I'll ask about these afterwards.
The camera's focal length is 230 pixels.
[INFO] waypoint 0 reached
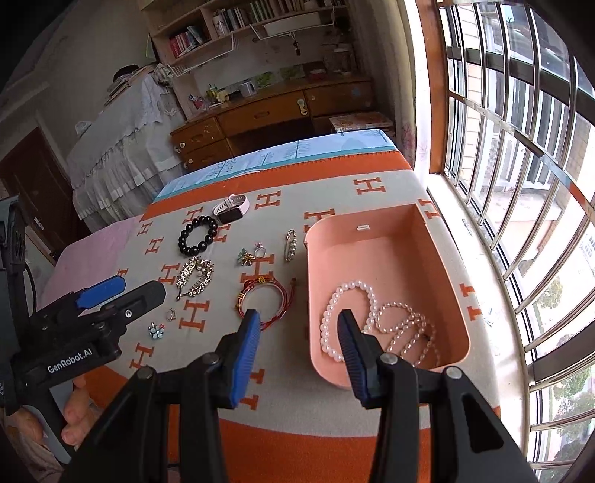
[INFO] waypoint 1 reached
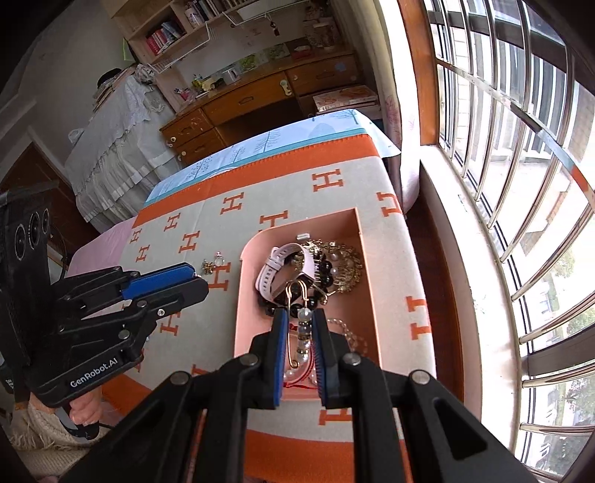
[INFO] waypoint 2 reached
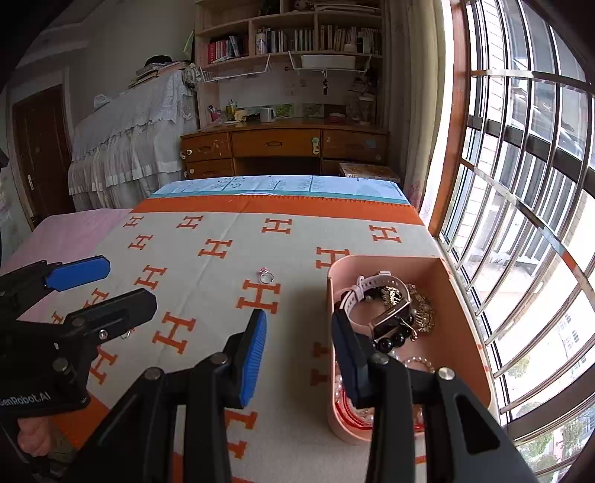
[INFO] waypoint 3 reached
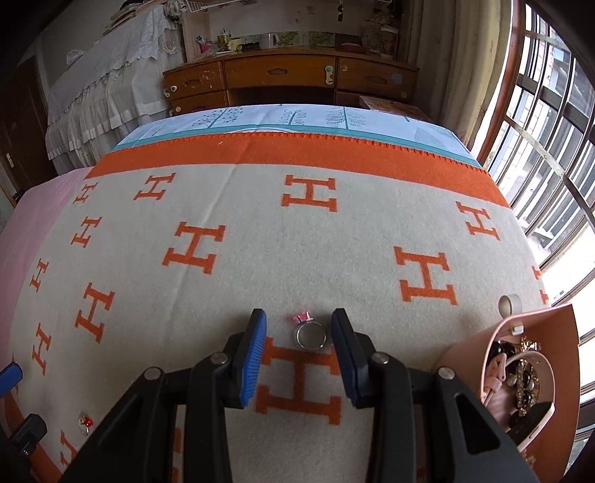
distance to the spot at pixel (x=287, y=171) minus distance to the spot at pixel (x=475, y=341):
0.126 m
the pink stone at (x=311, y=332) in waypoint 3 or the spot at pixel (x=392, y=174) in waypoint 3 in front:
The pink stone at (x=311, y=332) in waypoint 3
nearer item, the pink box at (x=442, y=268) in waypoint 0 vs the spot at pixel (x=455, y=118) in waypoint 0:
The pink box at (x=442, y=268) in waypoint 0
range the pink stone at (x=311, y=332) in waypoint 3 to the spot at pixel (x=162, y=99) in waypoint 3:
1.368 m
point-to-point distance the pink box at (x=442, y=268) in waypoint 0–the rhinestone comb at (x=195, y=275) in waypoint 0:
0.318 m
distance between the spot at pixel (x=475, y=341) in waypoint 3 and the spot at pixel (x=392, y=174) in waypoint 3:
0.180 m
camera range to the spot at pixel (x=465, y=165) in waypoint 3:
0.235 m
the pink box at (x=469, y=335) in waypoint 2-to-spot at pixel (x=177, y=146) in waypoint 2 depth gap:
1.048 m
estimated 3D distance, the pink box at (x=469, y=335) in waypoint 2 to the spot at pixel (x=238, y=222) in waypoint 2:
0.367 m
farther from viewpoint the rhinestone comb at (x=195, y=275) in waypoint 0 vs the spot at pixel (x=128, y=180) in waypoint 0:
The spot at pixel (x=128, y=180) in waypoint 0
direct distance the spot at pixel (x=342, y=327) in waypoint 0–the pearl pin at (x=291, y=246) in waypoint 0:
0.198 m
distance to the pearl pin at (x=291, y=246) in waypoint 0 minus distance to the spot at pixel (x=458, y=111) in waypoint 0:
-0.277 m
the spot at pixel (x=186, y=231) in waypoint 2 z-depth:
0.366 m
